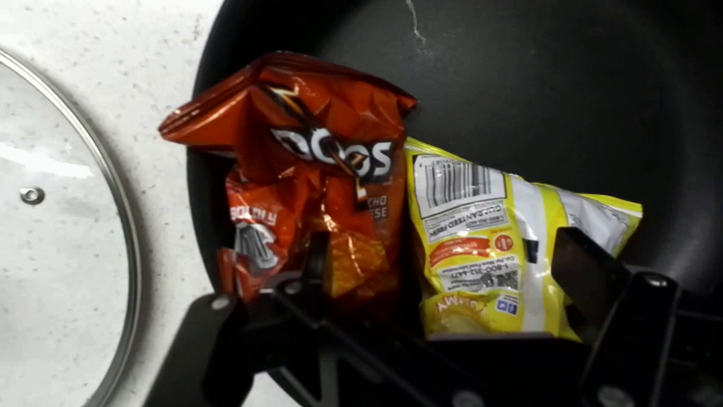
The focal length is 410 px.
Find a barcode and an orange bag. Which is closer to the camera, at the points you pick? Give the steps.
Barcode: at (458, 180), depth: about 20.0 cm
Orange bag: at (305, 115), depth: about 16.3 cm
Compare the depths: 16.3 < 20.0
Answer: orange bag
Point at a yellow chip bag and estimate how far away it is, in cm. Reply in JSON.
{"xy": [488, 216], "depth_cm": 18.3}
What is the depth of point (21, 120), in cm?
23.3
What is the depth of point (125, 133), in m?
0.233
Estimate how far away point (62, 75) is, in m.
0.230
